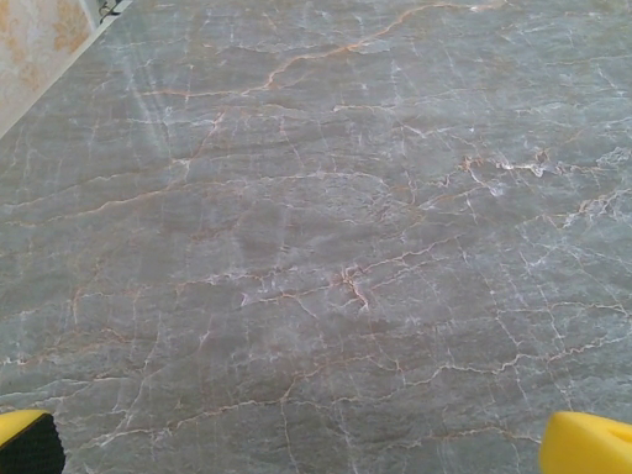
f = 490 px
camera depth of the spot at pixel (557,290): 191 millimetres
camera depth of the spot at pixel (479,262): 203 millimetres
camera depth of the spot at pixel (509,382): 168 millimetres
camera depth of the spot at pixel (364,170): 243 millimetres
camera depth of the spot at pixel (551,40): 312 millimetres
